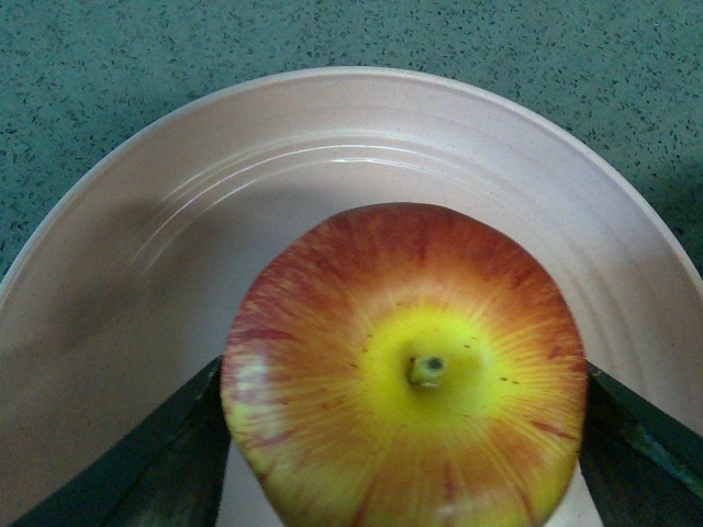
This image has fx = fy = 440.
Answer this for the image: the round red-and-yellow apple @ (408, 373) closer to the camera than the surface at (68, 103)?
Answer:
Yes
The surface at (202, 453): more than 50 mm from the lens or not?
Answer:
Yes
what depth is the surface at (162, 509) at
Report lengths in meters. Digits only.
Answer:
0.067
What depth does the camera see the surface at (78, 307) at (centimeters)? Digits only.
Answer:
12.1
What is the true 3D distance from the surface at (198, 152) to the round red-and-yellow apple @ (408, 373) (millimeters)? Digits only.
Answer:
97
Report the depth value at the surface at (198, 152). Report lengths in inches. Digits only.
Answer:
5.2
